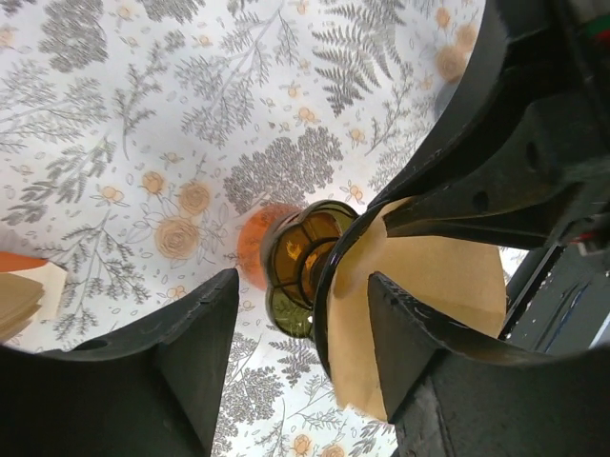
range to point (429, 173) (cm): 15.6
point (231, 316) z-depth (cm): 13.8
camera depth of point (261, 391) (cm): 37.4
3D distance between point (231, 316) and point (308, 217) (cm): 10.9
lens-to-point (458, 429) distance (cm): 6.5
estimated depth of point (308, 217) (cm): 23.4
camera depth of point (339, 326) (cm): 15.5
estimated 3D distance, point (394, 342) to point (429, 173) (cm): 8.0
